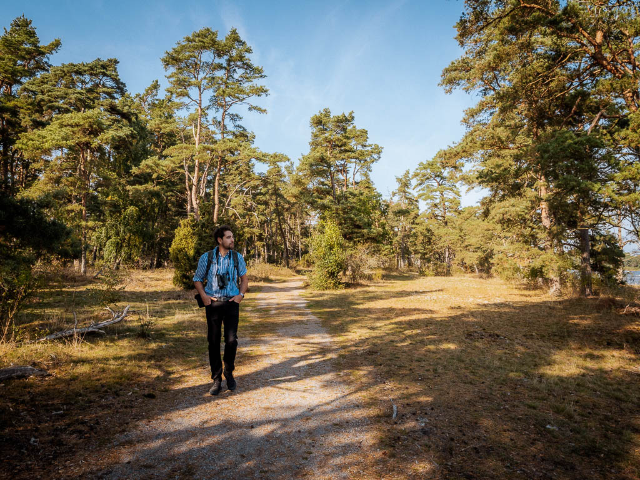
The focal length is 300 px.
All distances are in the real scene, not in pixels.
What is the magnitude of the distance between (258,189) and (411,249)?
31638 mm

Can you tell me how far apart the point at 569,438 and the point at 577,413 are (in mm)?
809

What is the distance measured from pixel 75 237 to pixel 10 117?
1935 cm

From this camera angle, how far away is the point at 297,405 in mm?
3832

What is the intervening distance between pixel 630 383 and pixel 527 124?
509 inches

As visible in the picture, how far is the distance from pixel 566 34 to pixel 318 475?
10869 millimetres

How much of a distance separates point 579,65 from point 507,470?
1175 centimetres

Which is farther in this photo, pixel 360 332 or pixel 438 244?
pixel 438 244

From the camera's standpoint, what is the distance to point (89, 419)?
328 cm

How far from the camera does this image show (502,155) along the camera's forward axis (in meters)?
16.3

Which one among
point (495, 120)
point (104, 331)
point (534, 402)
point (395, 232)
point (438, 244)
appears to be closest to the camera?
point (534, 402)

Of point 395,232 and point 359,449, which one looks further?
point 395,232

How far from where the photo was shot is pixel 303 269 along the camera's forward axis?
40000 millimetres

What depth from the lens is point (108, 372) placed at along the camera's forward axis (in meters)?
4.52

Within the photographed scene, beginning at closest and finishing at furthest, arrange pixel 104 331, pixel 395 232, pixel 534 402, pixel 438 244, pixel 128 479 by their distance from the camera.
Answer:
1. pixel 128 479
2. pixel 534 402
3. pixel 104 331
4. pixel 438 244
5. pixel 395 232

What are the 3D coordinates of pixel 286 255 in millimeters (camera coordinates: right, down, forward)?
(-4491, 2057, 40156)

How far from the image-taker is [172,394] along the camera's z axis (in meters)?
4.11

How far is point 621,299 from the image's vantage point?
38.4 feet

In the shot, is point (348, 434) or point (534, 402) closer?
point (348, 434)

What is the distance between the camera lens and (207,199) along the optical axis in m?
38.4

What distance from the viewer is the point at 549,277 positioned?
13.8 metres

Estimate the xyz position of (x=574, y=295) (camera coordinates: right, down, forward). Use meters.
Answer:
(11.23, 2.47, 13.21)

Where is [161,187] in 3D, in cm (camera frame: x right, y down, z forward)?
(-1491, -491, 2814)
